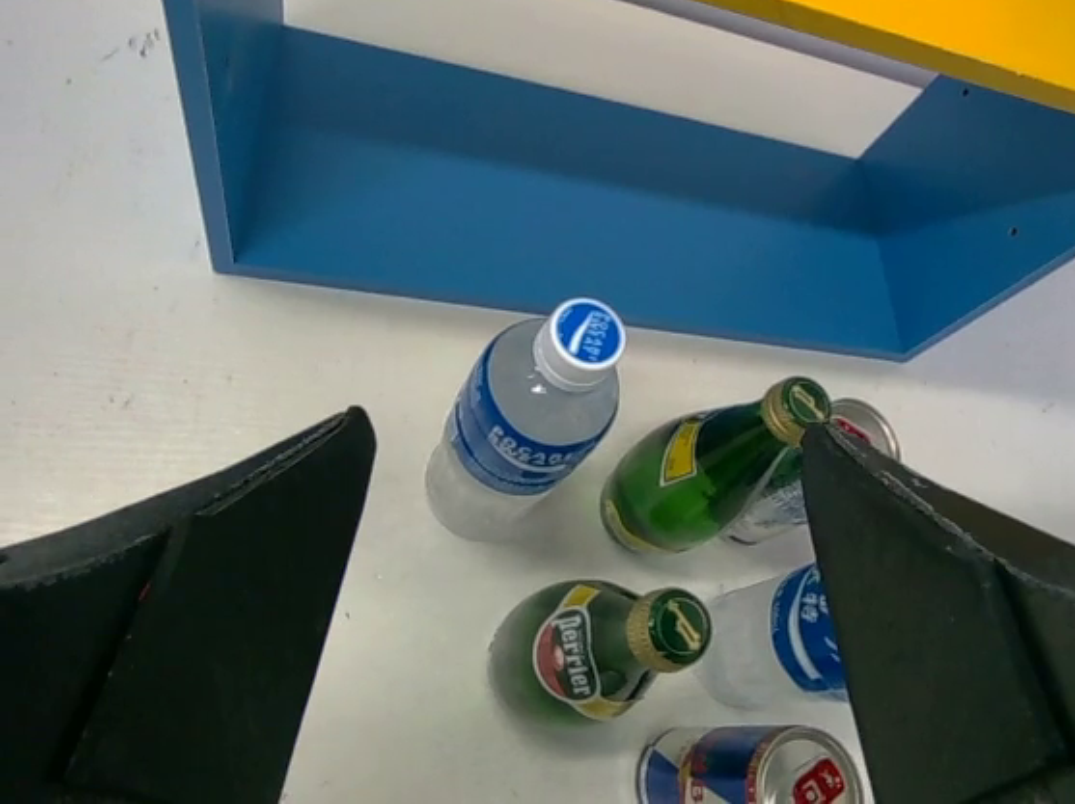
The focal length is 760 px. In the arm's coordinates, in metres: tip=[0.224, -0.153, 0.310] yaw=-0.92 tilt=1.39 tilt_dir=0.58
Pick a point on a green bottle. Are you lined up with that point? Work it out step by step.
Green bottle: at (697, 471)
Where the gripper would land if it went straight down: (387, 629)
Offset right in the image ≈ 0.122 m
Offset up in the image ≈ 0.067 m
Image right, in the arm's axes = (cos(yaw), sin(yaw)) = (cos(-0.92), sin(-0.92)) = (0.606, -0.796)
Image up, in the arm's axes = (-sin(yaw), cos(yaw)) = (0.796, 0.606)
Move = offset right × image right + offset up × image up = 0.122 × (0.606, -0.796) + 0.067 × (0.796, 0.606) = (0.127, -0.057) m
Goal = tip + move = (0.224, -0.153) + (0.127, -0.057) = (0.351, -0.210) m
Distance to move = √(0.127² + (-0.057)²) = 0.139 m
Lined up (within 0.02 m)? 0.139 ≥ 0.02, so no
